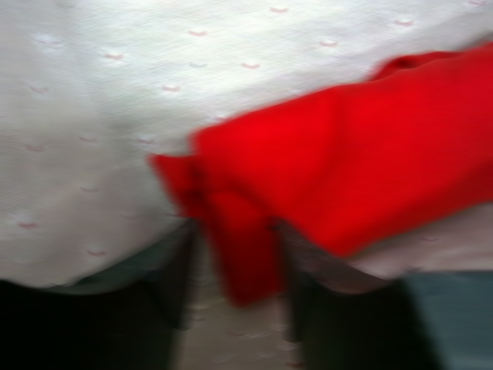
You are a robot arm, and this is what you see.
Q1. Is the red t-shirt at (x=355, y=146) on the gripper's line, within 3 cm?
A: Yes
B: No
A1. B: No

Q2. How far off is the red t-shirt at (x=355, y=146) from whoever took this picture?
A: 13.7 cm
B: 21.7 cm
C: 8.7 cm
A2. A: 13.7 cm

